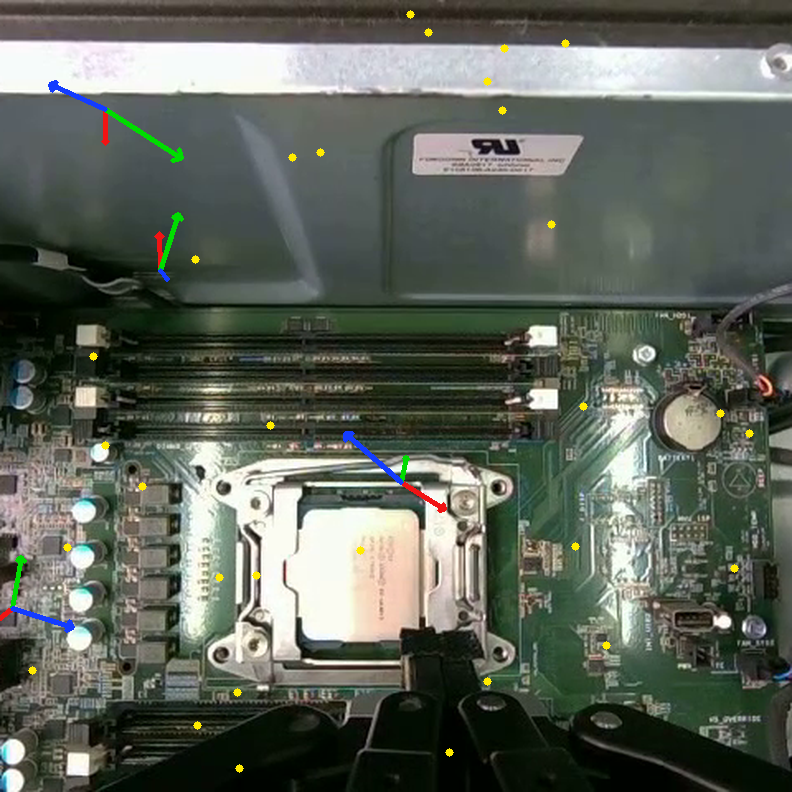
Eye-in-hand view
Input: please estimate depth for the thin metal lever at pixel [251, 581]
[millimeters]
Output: 216 mm.
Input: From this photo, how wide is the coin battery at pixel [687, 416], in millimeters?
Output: 23 mm.
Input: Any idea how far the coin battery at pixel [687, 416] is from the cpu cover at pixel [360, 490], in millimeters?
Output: 115 mm.
